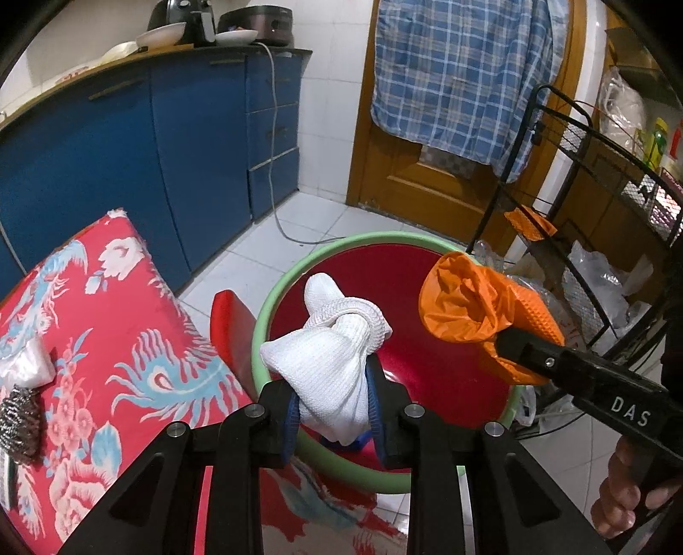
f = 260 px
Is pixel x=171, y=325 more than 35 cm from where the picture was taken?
Nope
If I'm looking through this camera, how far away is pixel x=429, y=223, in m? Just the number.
1.223
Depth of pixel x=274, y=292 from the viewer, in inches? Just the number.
8.9
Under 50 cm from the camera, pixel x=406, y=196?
Nope
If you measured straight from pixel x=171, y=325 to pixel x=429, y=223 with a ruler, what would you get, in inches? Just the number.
49.8
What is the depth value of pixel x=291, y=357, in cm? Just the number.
8.6
